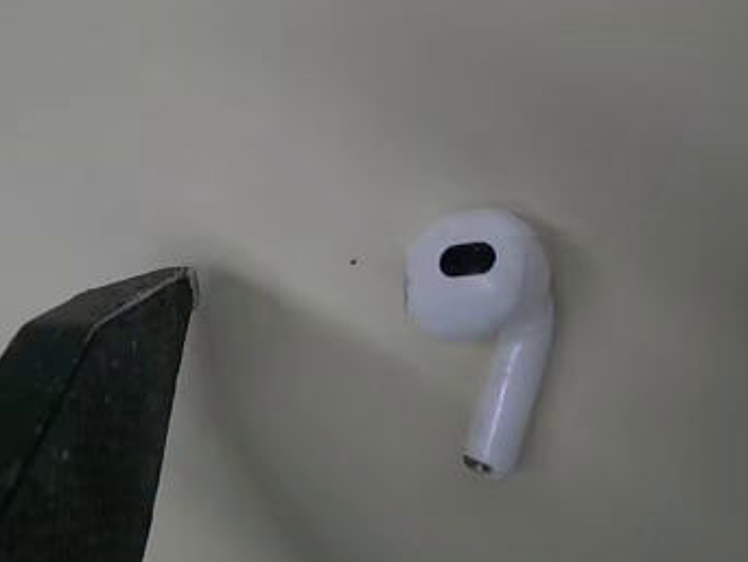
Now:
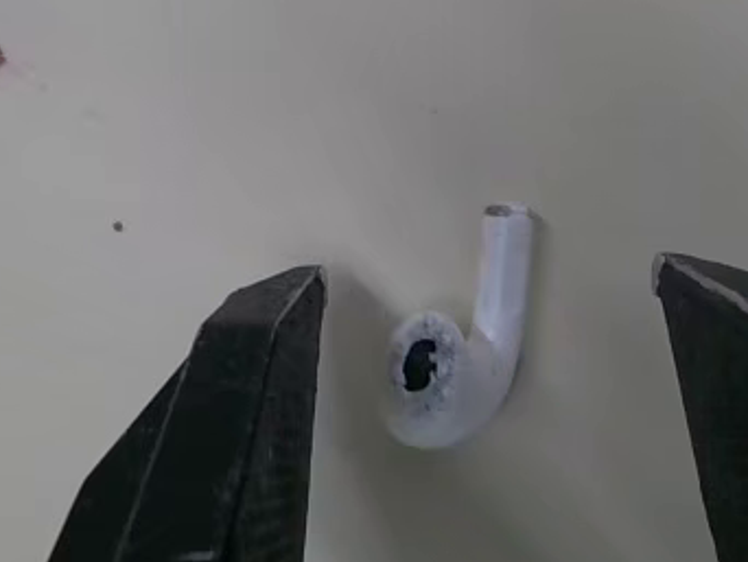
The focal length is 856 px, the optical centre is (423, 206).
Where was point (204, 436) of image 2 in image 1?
on the gripper
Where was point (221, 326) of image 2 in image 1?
on the gripper
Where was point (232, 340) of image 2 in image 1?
on the gripper
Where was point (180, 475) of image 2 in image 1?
on the gripper
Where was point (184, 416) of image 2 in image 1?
on the gripper
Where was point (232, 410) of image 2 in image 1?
on the gripper
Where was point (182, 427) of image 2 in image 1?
on the gripper
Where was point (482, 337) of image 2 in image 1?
moved
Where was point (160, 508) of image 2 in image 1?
on the gripper
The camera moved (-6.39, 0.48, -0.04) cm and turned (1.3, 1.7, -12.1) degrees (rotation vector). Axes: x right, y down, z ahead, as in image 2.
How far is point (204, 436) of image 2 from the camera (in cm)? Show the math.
Match in image 1: it moves with the camera, so can't triangulate
Estimated depth ≈ 6.7 cm
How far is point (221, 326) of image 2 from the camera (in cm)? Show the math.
Match in image 1: it moves with the camera, so can't triangulate
Estimated depth ≈ 8.1 cm
